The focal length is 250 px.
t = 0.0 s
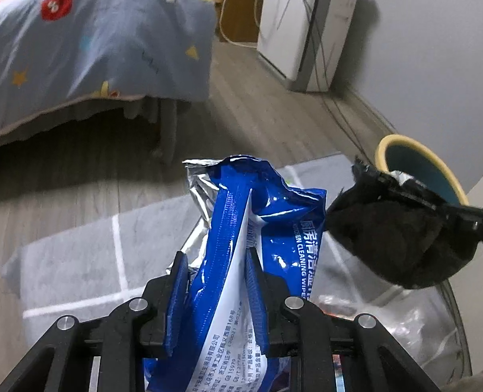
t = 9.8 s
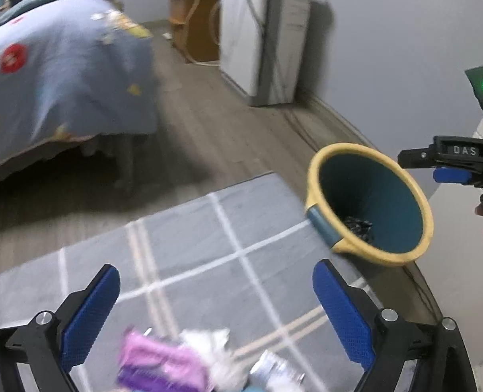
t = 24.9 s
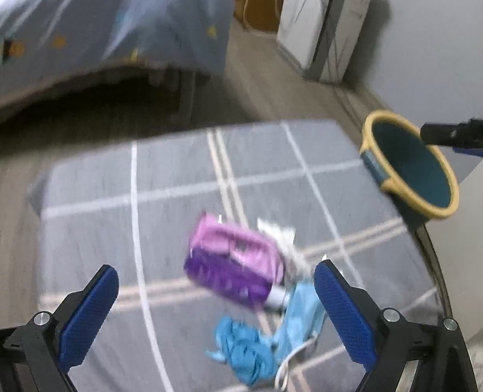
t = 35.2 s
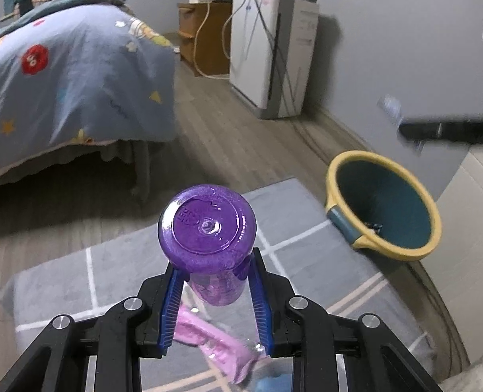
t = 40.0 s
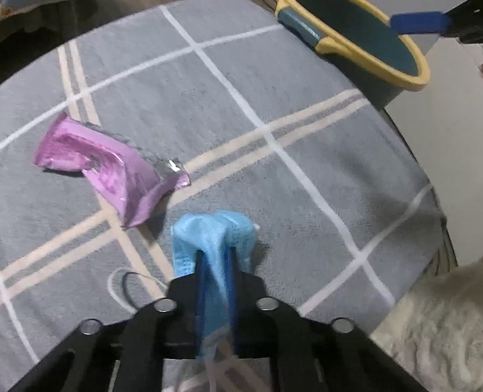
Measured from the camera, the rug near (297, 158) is 18.7 cm away.
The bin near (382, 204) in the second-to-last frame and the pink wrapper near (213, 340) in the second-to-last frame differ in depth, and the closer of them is the pink wrapper.
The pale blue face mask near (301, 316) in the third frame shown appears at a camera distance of 21.2 cm.
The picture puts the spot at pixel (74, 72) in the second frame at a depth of 38.5 cm.
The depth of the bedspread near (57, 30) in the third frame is 38.0 cm.
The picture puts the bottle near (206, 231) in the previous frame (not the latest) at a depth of 9.6 cm.
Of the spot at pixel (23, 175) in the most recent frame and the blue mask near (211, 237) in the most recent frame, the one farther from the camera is the spot at pixel (23, 175) in the most recent frame.
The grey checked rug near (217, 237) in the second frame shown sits 33.4 cm from the camera.
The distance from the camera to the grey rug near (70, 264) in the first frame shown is 22.2 cm.
